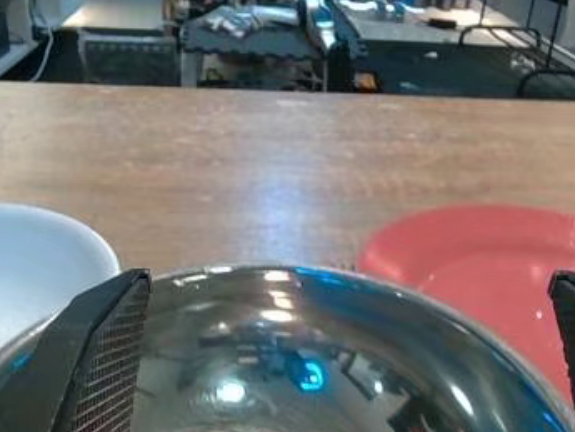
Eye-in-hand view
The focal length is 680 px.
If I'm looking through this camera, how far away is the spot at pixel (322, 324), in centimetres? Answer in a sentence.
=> The camera is separated from the spot at pixel (322, 324) by 24.3 centimetres.
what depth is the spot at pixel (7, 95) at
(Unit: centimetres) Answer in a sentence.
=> In this image, the depth of the spot at pixel (7, 95) is roughly 62.1 centimetres.
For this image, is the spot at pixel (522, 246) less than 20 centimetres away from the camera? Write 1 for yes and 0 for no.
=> 0
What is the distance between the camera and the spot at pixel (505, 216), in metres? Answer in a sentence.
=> From the lens, the spot at pixel (505, 216) is about 0.430 metres away.
